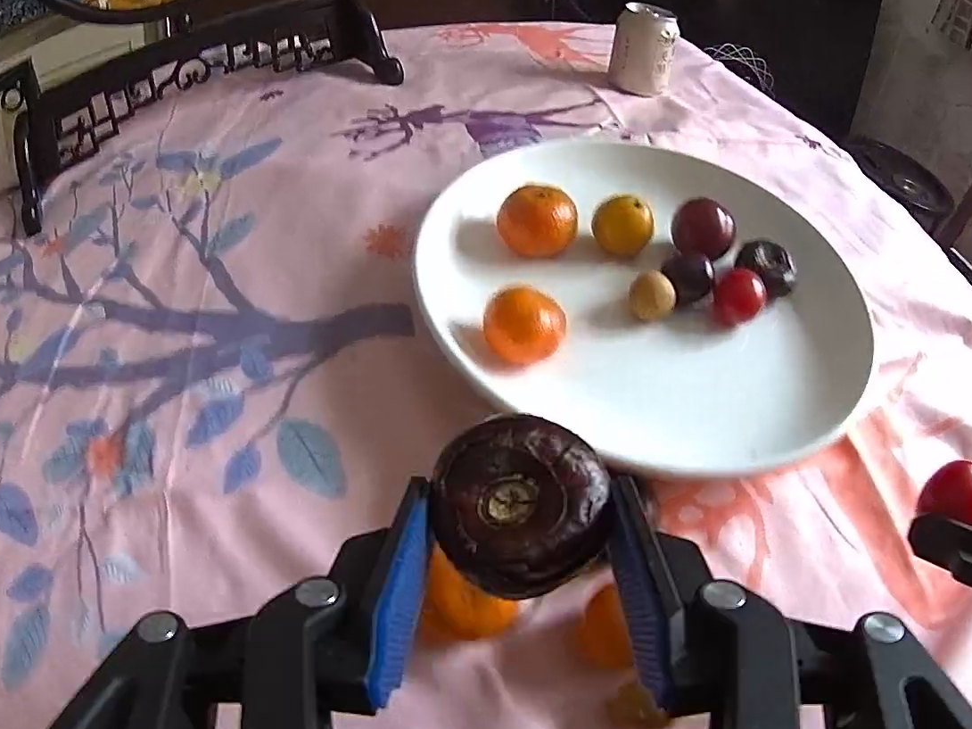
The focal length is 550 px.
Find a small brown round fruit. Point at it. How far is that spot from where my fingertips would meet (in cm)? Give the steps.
Where the fingertips would meet: pixel (517, 493), depth: about 13.1 cm
Small brown round fruit: pixel (520, 515), depth: about 10.9 cm
Forward = object depth - fingertip depth = 10.9 - 13.1 = -2.2 cm
Right of the fingertips: about 0.1 cm
Down from the fingertips: about -0.1 cm
Total distance = sqrt(forward^2 + right^2 + down^2) = sqrt((-2.2)^2 + 0.1^2 + (-0.1)^2) = 2.2 cm
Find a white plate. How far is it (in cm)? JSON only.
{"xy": [679, 398], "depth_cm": 25.5}
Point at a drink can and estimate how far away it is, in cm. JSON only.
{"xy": [644, 44], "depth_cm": 46.9}
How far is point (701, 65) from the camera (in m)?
0.586
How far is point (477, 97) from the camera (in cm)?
46.7
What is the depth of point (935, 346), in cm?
29.7
